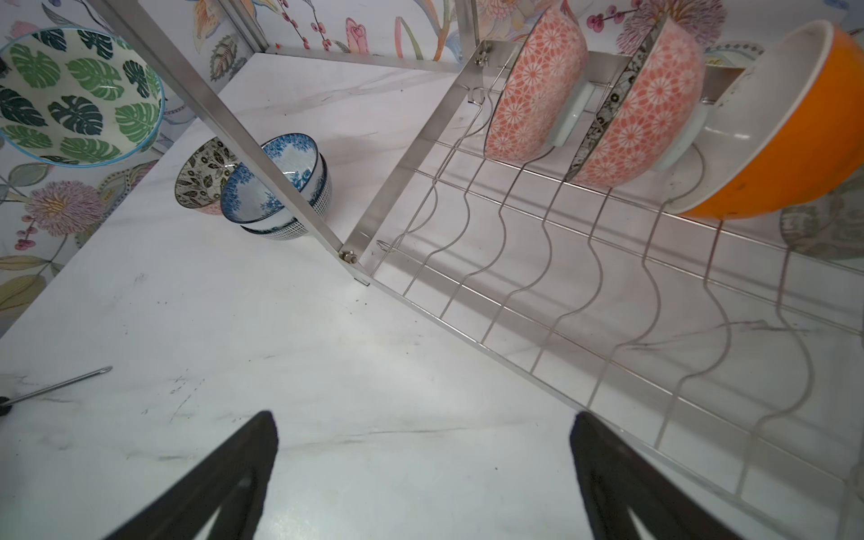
Query: Compute the left/right, up/down and forward/back components of the move to the green-leaf bowl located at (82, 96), in the hand frame. In metres, please.
Result: 0.323 metres to the left, 0.089 metres up, 0.252 metres forward
